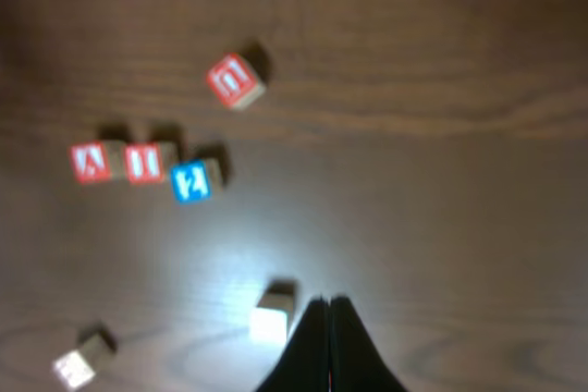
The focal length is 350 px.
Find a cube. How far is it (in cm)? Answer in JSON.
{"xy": [234, 81], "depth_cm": 27.3}
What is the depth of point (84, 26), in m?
0.306
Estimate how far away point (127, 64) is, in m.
0.308
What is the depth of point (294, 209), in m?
0.316
